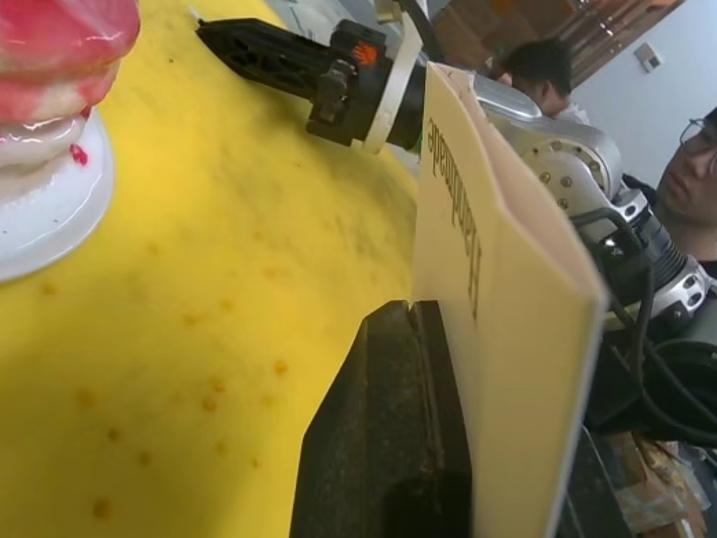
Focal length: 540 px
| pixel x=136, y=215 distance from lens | 8 inches |
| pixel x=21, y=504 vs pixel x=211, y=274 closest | pixel x=21, y=504 |
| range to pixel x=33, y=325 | 6 inches |
